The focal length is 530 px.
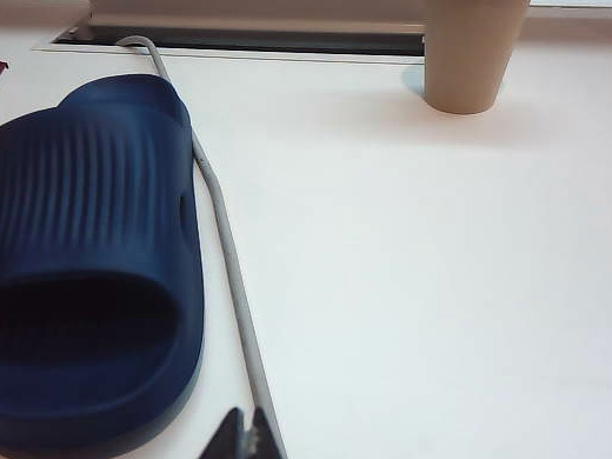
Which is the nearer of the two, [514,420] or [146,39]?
[514,420]

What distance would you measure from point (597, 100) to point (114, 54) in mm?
423

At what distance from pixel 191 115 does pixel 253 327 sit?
0.712 feet

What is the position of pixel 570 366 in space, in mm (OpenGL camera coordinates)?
(111, -57, -230)

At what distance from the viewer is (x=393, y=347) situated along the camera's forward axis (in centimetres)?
24.0

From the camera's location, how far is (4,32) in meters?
0.564

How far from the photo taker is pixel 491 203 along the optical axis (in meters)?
0.317

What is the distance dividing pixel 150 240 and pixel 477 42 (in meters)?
0.262

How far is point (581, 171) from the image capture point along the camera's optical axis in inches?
13.34

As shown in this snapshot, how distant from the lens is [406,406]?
0.714 feet

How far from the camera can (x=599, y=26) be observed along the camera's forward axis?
52.4cm

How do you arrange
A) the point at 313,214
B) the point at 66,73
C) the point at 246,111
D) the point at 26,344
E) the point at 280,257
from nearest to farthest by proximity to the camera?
the point at 26,344 < the point at 280,257 < the point at 313,214 < the point at 246,111 < the point at 66,73

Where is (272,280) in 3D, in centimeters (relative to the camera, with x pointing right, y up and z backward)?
(-1.7, -2.6, -27.3)

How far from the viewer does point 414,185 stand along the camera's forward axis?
0.333 m

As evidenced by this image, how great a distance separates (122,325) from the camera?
0.765 feet

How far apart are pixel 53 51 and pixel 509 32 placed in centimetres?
41.8

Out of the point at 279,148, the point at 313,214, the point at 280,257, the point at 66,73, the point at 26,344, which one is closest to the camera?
the point at 26,344

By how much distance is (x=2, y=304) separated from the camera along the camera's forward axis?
23.5 cm

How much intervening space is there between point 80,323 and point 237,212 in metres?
0.112

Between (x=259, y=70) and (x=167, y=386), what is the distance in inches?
13.15

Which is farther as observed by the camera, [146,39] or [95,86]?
[146,39]

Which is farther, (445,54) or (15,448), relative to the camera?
(445,54)

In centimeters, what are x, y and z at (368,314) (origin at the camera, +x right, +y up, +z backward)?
(3.0, -4.0, -25.5)
